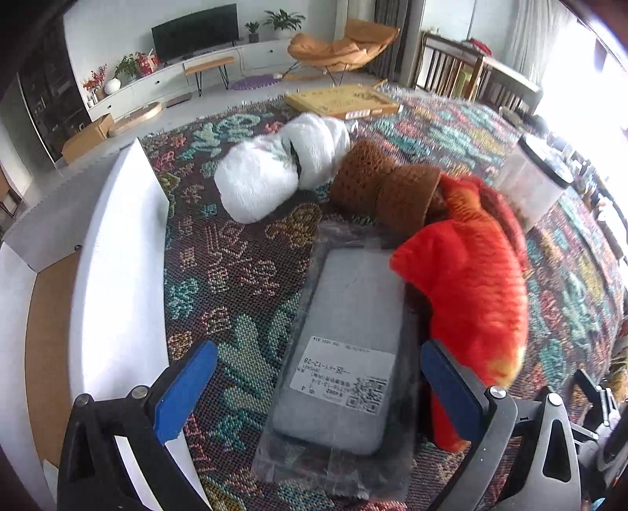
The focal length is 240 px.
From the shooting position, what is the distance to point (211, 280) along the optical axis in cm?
20.2

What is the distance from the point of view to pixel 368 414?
117 millimetres

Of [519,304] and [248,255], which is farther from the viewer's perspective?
[248,255]

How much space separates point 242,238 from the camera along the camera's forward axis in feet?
0.737

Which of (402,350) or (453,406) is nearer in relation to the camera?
(453,406)

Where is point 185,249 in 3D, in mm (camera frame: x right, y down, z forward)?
(-133, -20, 217)

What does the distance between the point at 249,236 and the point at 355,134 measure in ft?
0.766

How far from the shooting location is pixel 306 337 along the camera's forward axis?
162 mm

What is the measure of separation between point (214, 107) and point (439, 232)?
6.712 feet

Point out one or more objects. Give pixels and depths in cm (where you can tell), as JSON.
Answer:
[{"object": "white cardboard box", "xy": [117, 251], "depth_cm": 12.6}, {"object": "flat yellow box", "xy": [345, 102], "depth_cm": 35.1}, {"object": "red-orange plush fish", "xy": [471, 290], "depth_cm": 12.3}, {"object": "clear plastic bag", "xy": [345, 354]}]

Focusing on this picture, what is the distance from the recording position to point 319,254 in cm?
21.9

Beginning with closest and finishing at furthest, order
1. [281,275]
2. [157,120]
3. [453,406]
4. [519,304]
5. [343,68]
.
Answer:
[453,406]
[519,304]
[281,275]
[343,68]
[157,120]

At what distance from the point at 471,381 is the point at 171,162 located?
1.353ft

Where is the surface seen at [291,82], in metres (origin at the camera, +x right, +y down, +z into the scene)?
(-0.233, -1.664, 1.666)

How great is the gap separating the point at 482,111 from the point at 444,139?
1.309 feet

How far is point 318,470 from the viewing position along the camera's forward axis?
10.5 centimetres

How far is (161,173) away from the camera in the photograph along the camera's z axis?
0.279 metres

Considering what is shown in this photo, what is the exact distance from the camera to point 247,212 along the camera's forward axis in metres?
0.205
